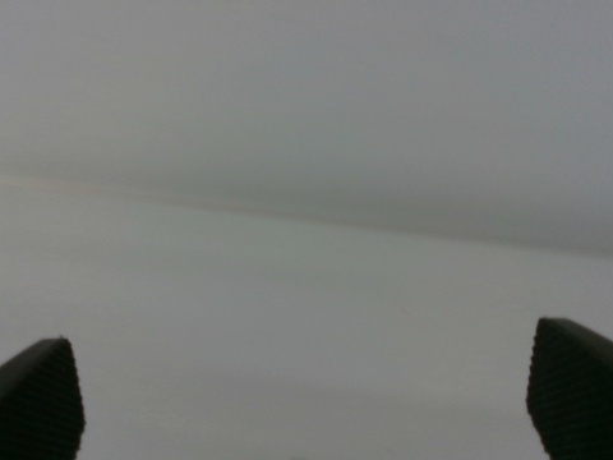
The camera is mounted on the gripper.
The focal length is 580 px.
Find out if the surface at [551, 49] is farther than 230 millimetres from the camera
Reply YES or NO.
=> YES
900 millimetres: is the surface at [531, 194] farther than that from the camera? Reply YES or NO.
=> NO
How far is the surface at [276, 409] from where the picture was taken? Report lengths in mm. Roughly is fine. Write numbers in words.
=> three hundred ninety millimetres
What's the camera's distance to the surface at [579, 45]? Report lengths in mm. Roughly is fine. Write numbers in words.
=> five hundred sixty-three millimetres
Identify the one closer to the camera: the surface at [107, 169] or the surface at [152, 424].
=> the surface at [152, 424]
